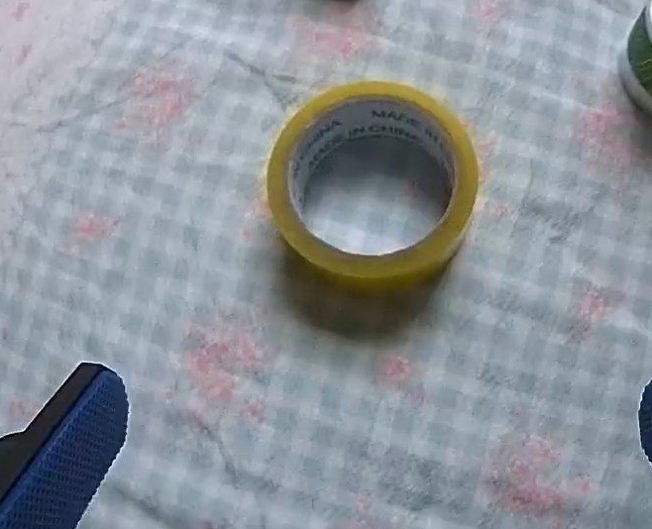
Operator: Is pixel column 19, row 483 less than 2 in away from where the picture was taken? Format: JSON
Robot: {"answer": false}
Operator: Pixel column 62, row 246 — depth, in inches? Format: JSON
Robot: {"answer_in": 12.1}
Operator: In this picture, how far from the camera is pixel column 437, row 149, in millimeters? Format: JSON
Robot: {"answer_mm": 282}
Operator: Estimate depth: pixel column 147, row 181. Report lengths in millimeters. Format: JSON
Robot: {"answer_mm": 310}
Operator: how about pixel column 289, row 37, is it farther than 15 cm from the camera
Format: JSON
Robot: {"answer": true}
